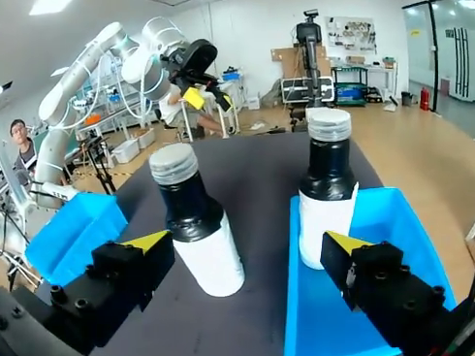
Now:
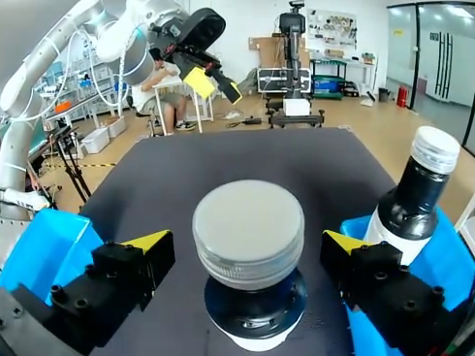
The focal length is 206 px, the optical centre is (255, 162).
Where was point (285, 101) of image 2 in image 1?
[307, 110]
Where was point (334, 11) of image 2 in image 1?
[352, 16]
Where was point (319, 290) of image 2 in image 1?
[279, 257]
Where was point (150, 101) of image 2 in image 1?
[179, 114]
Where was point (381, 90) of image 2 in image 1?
[404, 94]
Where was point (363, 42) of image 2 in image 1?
[382, 46]
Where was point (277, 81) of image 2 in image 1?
[301, 91]
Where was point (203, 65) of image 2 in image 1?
[204, 83]
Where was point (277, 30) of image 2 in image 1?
[295, 40]
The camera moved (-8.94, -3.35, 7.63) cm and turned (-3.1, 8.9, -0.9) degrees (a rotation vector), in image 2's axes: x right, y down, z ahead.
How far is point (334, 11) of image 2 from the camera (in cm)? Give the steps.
Same point in image 1: (352, 16)
Lens distortion: too large to triangulate
Depth by eye ≈ 308.9 cm
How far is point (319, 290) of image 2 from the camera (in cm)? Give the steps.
Same point in image 1: (279, 257)
Lens distortion: too large to triangulate
Depth by eye ≈ 20.7 cm
